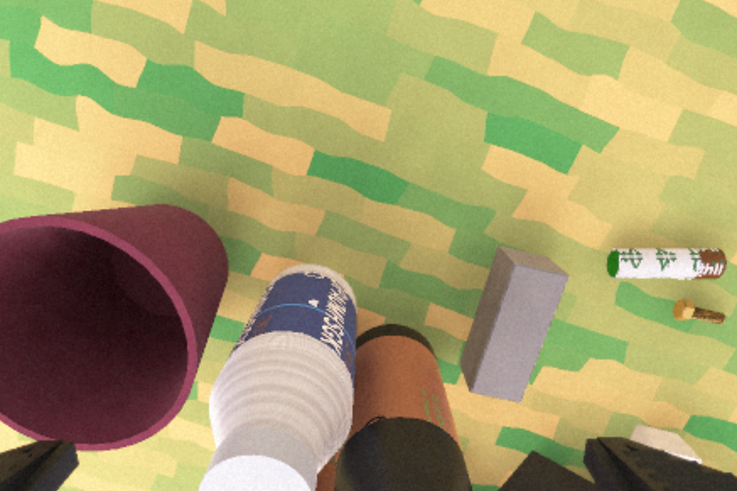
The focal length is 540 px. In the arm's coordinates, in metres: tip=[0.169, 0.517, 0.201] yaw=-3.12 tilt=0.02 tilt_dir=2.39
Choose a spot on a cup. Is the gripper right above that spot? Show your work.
Cup: pixel (83, 319)
Where the gripper would land: (350, 246)
Error right in the image ≈ -0.116 m
Error up in the image ≈ -0.021 m
Image right, in the arm's axes = (cos(yaw), sin(yaw)) = (cos(-3.12), sin(-3.12)) = (-1.000, -0.022)
Image up, in the arm's axes = (-sin(yaw), cos(yaw)) = (0.022, -1.000)
Move = error right × image right + error up × image up = -0.116 × (-1.000, -0.022) + (-0.021) × (0.022, -1.000) = (0.116, 0.024) m
Target = tip + move = (0.169, 0.517) + (0.116, 0.024) = (0.285, 0.541) m
Length of the move = √(0.116² + 0.024²) = 0.118 m
Lined up (within 0.02 m)? 0.118 ≥ 0.02, so no
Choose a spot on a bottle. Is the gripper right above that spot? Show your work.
Bottle: pixel (280, 409)
Where the gripper would land: (350, 246)
Error right in the image ≈ -0.017 m
Error up in the image ≈ -0.018 m
Image right, in the arm's axes = (cos(yaw), sin(yaw)) = (cos(-3.12), sin(-3.12)) = (-1.000, -0.022)
Image up, in the arm's axes = (-sin(yaw), cos(yaw)) = (0.022, -1.000)
Move = error right × image right + error up × image up = -0.017 × (-1.000, -0.022) + (-0.018) × (0.022, -1.000) = (0.017, 0.018) m
Target = tip + move = (0.169, 0.517) + (0.017, 0.018) = (0.186, 0.535) m
Length of the move = √(0.017² + 0.018²) = 0.025 m
Lined up (within 0.02 m)? 0.025 ≥ 0.02, so no
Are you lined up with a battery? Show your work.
Battery: pixel (665, 264)
Where the gripper would land: (350, 246)
Error right in the image ≈ 0.147 m
Error up in the image ≈ -0.008 m
Image right, in the arm's axes = (cos(yaw), sin(yaw)) = (cos(-3.12), sin(-3.12)) = (-1.000, -0.022)
Image up, in the arm's axes = (-sin(yaw), cos(yaw)) = (0.022, -1.000)
Move = error right × image right + error up × image up = 0.147 × (-1.000, -0.022) + (-0.008) × (0.022, -1.000) = (-0.147, 0.005) m
Target = tip + move = (0.169, 0.517) + (-0.147, 0.005) = (0.022, 0.522) m
Length of the move = √((-0.147)² + 0.005²) = 0.147 m
Lined up (within 0.02 m)? 0.147 ≥ 0.02, so no
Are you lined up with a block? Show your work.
Block: pixel (511, 323)
Where the gripper would land: (350, 246)
Error right in the image ≈ 0.072 m
Error up in the image ≈ -0.029 m
Image right, in the arm's axes = (cos(yaw), sin(yaw)) = (cos(-3.12), sin(-3.12)) = (-1.000, -0.022)
Image up, in the arm's axes = (-sin(yaw), cos(yaw)) = (0.022, -1.000)
Move = error right × image right + error up × image up = 0.072 × (-1.000, -0.022) + (-0.029) × (0.022, -1.000) = (-0.073, 0.027) m
Target = tip + move = (0.169, 0.517) + (-0.073, 0.027) = (0.096, 0.544) m
Length of the move = √((-0.073)² + 0.027²) = 0.078 m
Lined up (within 0.02 m)? 0.078 ≥ 0.02, so no
